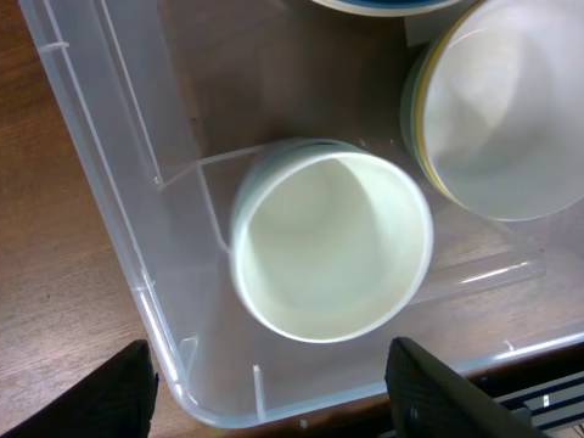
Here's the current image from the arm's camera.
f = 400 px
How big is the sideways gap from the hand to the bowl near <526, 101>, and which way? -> Right by 16 centimetres.
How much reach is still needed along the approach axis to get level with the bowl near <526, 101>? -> 19 centimetres.
